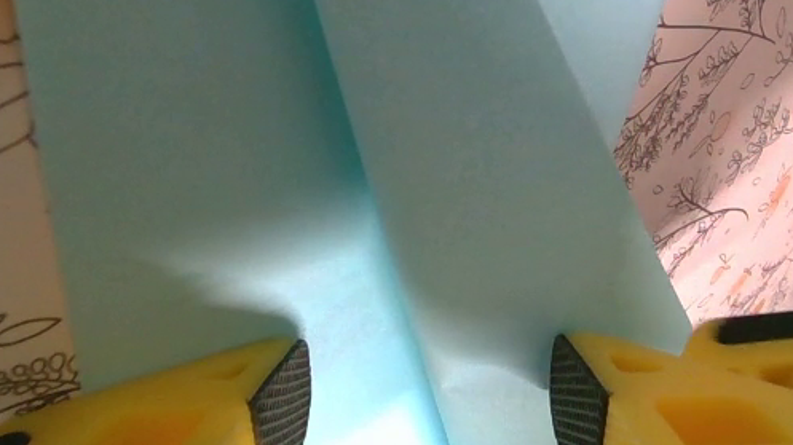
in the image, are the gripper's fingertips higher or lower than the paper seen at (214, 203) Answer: lower
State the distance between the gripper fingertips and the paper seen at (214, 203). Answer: 42mm
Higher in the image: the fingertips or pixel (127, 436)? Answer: the fingertips
